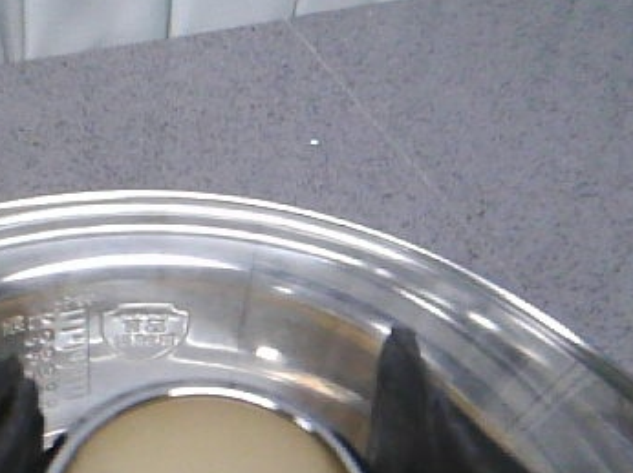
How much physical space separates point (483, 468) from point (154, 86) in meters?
0.47

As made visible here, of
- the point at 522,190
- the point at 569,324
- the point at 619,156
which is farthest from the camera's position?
the point at 619,156

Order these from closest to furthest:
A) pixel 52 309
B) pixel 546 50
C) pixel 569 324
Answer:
pixel 52 309 → pixel 569 324 → pixel 546 50

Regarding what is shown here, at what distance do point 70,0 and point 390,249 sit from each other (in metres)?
0.40

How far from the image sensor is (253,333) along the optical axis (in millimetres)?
180

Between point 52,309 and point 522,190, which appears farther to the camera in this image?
point 522,190

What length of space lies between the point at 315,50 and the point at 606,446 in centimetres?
45.5

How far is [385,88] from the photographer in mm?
571

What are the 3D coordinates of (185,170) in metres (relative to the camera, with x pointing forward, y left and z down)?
(0.482, 0.071, -0.036)

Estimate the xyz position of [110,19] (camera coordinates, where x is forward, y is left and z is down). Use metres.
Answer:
(0.548, 0.128, -0.135)

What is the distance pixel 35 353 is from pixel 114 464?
0.07m

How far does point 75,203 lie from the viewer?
177mm

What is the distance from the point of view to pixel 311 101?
54.7cm

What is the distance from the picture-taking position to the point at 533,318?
7.04 inches

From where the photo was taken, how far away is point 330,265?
184 millimetres

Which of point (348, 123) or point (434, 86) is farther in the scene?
point (434, 86)

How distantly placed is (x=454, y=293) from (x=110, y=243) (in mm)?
69

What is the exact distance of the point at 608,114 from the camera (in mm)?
587

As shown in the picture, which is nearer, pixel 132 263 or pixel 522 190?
pixel 132 263

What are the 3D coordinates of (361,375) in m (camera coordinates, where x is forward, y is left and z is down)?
(0.177, -0.009, 0.027)

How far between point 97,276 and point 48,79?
0.38m

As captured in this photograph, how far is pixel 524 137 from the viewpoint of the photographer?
555 millimetres

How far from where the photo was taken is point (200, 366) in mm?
175
